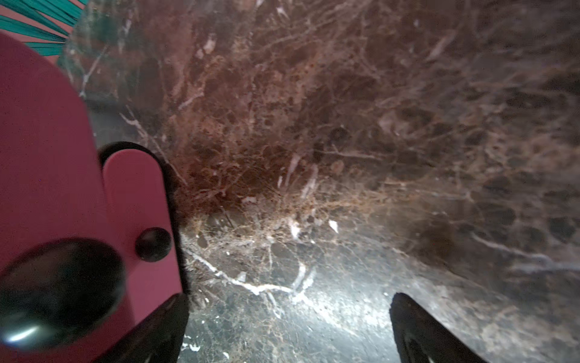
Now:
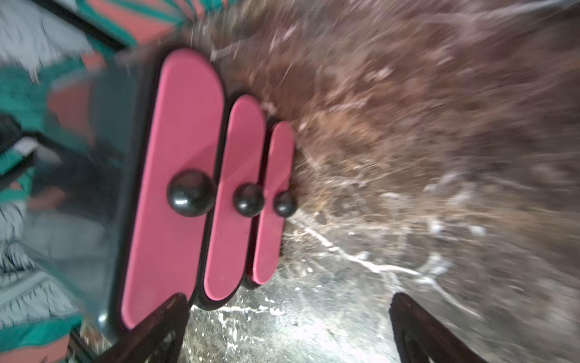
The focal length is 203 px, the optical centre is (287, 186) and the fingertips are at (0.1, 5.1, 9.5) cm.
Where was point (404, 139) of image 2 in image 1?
[245, 126]
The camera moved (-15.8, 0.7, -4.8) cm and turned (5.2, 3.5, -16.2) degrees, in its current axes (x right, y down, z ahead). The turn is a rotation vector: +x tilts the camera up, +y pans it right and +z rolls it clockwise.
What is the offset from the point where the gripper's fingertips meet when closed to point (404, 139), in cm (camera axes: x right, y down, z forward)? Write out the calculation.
Same point in image 1: (245, 126)
Lens distortion: small
Corrected for the turn = (245, 126) rotated by (-5.2, -3.5, 16.2) degrees = (249, 134)
Shift in x = 249 − 404 = -155 px
Pixels from centre = 249 − 287 = -38 px
Depth = (focal length × move right − pixels from centre × move ahead) ÷ shift = (203 × (-15.8) − (-38) × (-4.8)) ÷ (-155) = (-3207.4 − 182.4) ÷ (-155) = -3389.8 ÷ (-155) = 21.9 cm
Right of the camera ≈ 12.7 cm
Down from the camera ≈ -4.7 cm
Offset = (right, down, depth) − fingertips = (12.7, -4.7, 21.9) − (0.1, 5.1, 9.5) = (12.6, -9.8, 12.4) cm
Between the fingers? no
